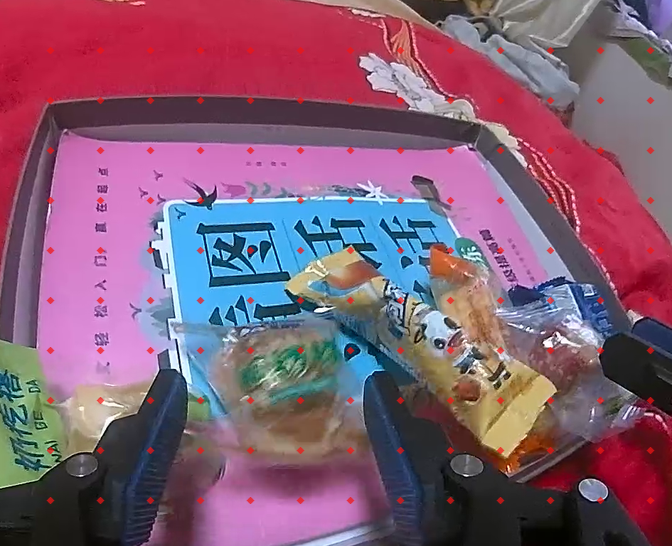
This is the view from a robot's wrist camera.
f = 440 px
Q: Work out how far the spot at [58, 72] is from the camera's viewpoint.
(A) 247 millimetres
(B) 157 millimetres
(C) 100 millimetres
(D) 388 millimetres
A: A
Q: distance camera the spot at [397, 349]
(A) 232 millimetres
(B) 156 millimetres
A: B
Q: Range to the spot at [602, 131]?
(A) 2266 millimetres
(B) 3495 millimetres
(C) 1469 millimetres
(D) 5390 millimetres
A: C
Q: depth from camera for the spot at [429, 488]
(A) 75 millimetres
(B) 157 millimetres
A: A
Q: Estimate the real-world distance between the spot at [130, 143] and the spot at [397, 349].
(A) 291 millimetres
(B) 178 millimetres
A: B
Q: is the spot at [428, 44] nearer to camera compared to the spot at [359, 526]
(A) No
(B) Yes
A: A
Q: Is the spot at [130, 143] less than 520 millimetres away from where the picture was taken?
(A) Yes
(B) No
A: A
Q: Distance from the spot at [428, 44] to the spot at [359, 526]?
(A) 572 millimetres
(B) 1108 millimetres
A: A
